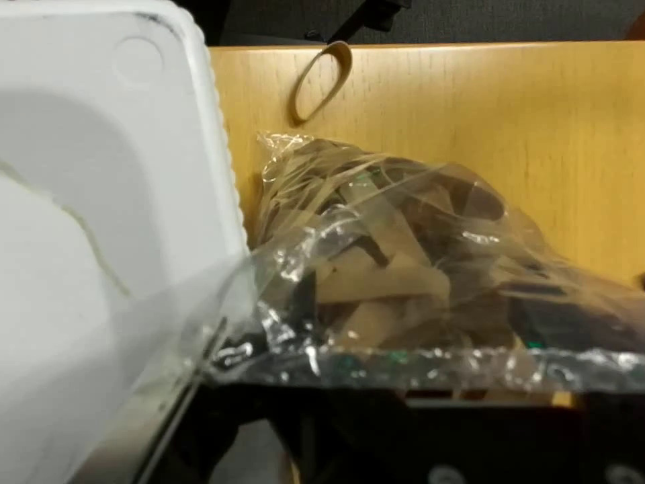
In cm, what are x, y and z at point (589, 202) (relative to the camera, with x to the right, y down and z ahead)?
(20.8, -3.1, 38.0)

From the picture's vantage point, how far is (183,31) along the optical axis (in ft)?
0.45

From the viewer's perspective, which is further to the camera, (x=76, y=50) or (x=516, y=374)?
(x=76, y=50)

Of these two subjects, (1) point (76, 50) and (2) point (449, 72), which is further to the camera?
(2) point (449, 72)

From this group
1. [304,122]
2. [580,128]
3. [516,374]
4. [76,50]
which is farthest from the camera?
[580,128]

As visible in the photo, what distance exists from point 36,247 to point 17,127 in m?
0.03

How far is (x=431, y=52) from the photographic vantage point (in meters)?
0.33

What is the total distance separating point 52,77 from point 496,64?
301mm

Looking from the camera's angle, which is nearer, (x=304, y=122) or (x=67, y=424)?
(x=67, y=424)

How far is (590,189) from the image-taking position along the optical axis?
1.242 ft

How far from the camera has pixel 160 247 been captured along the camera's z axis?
14.1 centimetres

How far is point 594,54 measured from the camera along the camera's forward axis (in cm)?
36.6

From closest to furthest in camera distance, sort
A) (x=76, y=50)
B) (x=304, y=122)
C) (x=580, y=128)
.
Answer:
(x=76, y=50) < (x=304, y=122) < (x=580, y=128)

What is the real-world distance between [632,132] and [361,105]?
22.7 cm

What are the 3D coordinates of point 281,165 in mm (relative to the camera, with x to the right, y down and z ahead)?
(-24, -45, 289)

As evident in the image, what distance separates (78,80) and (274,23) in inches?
34.06

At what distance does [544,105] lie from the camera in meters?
0.36

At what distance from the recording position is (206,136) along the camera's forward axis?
0.14 meters

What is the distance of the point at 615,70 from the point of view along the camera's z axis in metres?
0.37

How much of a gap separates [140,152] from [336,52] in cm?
20.6

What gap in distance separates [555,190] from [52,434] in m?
0.35

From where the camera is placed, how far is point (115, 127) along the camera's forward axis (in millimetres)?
135

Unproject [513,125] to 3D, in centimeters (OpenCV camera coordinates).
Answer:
(13.8, -8.4, 35.5)
